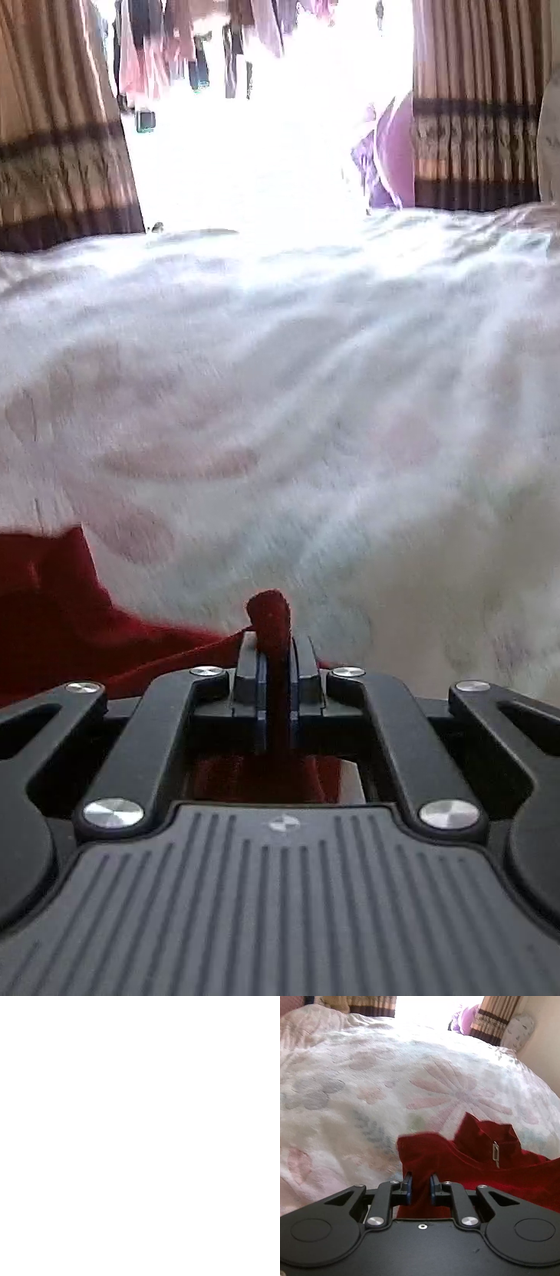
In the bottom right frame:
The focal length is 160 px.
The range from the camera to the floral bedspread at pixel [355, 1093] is 352 mm.
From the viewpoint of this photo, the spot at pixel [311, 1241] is 40 mm away.
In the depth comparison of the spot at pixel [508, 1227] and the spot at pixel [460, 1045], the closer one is the spot at pixel [508, 1227].
